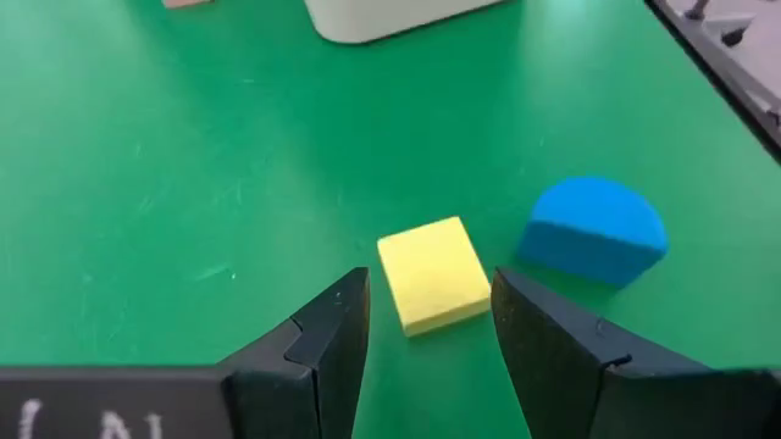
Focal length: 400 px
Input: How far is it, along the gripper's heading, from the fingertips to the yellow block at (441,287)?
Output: 1.5 centimeters
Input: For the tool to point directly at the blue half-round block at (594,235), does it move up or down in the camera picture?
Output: up
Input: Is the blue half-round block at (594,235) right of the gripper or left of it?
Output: right
